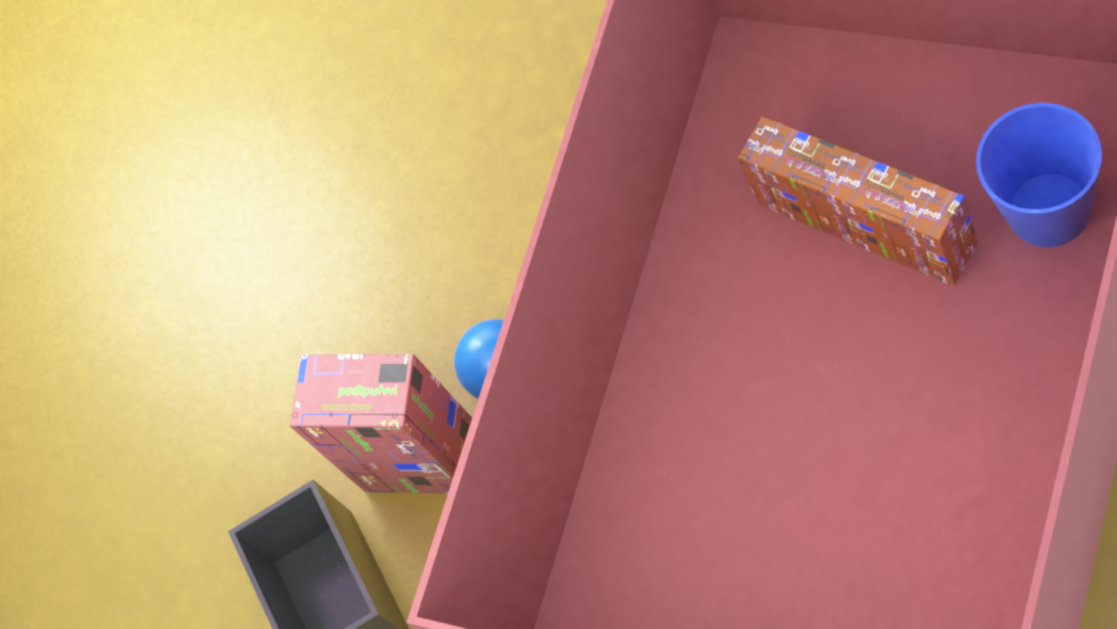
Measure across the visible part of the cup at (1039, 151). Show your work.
Physical size ≈ 10.4 cm
Edges: (1022, 239), (1049, 103)
Size in pixels = sqrt((1049 - 1022)^2 + (239 - 103)^2) = 139 px
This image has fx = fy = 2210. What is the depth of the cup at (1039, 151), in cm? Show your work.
Distance = focal length * physical size / size in pixels = 2210 * 10.4 / 139 = 165.4 cm
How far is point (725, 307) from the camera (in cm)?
173.9
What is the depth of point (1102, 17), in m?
1.67
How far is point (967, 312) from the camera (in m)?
1.68
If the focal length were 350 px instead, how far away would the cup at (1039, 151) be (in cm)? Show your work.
Distance = focal length * physical size / size in pixels = 350 * 10.4 / 139 = 26.2 cm
